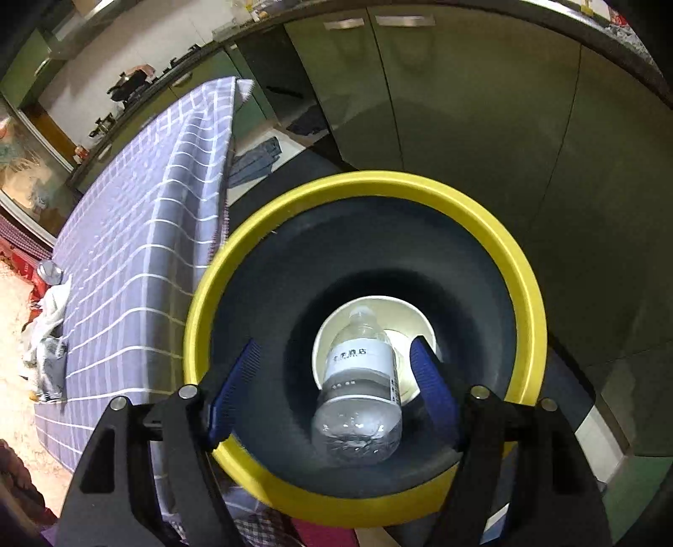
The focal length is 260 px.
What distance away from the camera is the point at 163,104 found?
101.6cm

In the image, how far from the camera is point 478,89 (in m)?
0.294

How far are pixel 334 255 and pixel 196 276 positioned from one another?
0.122 metres

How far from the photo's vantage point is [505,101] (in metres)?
0.267

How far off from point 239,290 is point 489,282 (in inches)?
7.36

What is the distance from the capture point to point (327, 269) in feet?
0.757

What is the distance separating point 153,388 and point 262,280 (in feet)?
0.415

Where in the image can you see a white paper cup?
[414, 314]

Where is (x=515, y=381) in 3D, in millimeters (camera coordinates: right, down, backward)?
(92, 54, -99)

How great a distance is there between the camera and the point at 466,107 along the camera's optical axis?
0.349m

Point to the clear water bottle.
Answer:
(358, 379)

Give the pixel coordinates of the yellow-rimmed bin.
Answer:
(366, 181)

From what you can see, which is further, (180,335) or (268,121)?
(268,121)

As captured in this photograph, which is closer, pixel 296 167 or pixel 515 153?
pixel 515 153

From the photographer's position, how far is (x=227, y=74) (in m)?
1.099

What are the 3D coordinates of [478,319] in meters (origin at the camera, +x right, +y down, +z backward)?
(0.102, 0.031, -0.160)

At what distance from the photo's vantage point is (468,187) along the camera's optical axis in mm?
514

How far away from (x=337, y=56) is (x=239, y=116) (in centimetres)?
118.8

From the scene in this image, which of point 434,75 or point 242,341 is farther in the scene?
point 434,75

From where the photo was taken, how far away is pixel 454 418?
0.064 meters
